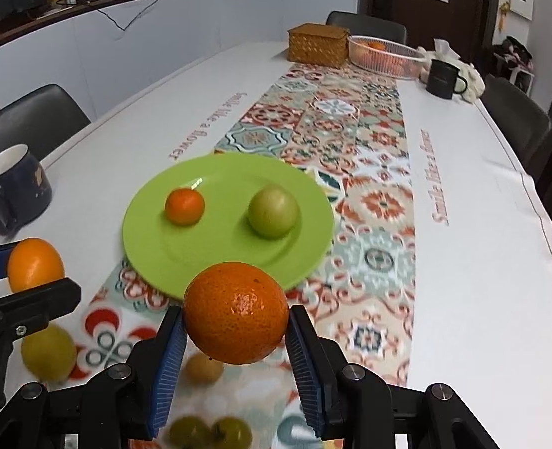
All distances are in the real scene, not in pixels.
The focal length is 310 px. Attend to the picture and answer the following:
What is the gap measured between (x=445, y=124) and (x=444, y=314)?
49.2 centimetres

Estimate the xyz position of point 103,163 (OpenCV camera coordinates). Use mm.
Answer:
(-263, -97, 414)

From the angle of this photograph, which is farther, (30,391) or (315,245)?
(315,245)

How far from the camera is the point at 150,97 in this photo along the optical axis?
23.81 inches

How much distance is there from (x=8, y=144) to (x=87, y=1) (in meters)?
1.128

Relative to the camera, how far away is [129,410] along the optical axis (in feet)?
0.201

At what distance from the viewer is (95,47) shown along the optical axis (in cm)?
90.2

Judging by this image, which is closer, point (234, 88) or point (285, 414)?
point (285, 414)

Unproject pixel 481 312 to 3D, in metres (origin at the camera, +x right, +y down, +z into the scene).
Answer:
(0.220, 0.089, 0.263)

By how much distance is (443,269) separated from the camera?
302 mm

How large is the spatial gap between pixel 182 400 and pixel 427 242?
30.0 centimetres

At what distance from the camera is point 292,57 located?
804mm

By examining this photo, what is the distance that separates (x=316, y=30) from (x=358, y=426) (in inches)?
38.41

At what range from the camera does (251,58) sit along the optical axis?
83.8cm

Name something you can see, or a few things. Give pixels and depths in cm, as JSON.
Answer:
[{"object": "plate", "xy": [157, 247], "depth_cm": 28.8}]

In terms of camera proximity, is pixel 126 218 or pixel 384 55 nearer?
pixel 126 218

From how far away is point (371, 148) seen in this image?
0.468m

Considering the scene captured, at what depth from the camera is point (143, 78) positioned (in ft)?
4.035
